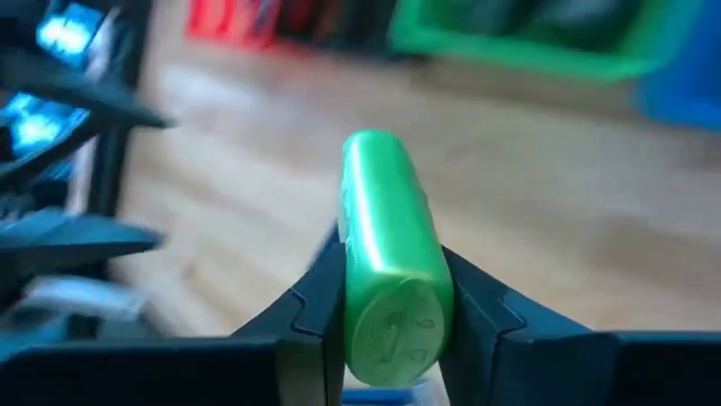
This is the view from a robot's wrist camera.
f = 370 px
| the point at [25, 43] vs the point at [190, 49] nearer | The point at [25, 43] |
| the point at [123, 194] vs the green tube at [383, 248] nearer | The green tube at [383, 248] |
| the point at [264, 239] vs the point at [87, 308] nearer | The point at [264, 239] |
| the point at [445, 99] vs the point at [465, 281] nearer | The point at [465, 281] |
